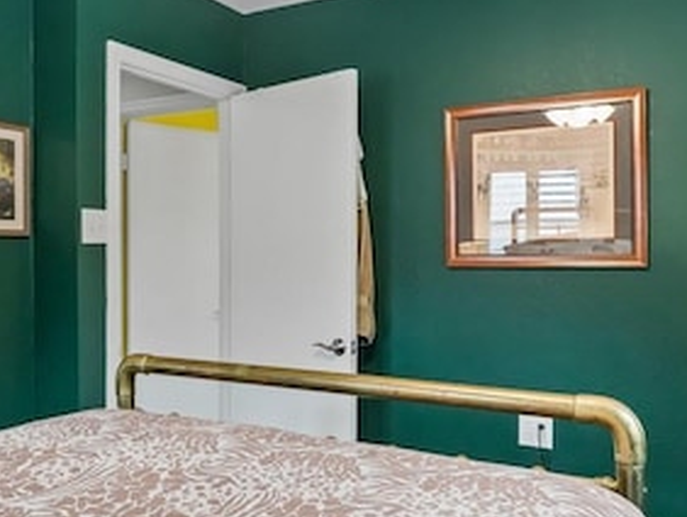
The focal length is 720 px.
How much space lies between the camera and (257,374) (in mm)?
1864

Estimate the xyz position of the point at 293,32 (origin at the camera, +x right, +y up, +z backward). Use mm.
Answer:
(-239, 1062, -3371)

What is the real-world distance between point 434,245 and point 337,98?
2.40 ft

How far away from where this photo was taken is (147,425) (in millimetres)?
1749

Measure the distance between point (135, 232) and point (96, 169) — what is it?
48.0 inches

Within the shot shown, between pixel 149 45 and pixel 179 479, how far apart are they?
207cm

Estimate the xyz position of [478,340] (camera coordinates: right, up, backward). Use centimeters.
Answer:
(55, -33, -294)

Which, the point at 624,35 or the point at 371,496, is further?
the point at 624,35

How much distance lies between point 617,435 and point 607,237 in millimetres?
1419

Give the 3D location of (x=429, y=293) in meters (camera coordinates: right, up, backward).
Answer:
(0.36, -0.15, -3.04)

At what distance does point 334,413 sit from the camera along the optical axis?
2.98 m

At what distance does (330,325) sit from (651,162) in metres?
1.37

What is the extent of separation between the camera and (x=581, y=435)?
2737 mm

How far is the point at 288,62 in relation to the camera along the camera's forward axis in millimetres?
3388

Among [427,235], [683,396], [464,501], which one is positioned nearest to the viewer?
[464,501]

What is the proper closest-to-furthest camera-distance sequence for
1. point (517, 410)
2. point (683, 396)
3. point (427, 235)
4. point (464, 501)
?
point (464, 501) → point (517, 410) → point (683, 396) → point (427, 235)

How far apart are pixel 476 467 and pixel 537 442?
4.70ft

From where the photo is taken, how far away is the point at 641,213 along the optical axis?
2.65m

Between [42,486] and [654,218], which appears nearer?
[42,486]

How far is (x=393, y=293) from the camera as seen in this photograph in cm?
312

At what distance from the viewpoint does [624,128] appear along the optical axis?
8.81ft

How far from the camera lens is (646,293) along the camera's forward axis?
2.66 m

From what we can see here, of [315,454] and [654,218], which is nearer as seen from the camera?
[315,454]
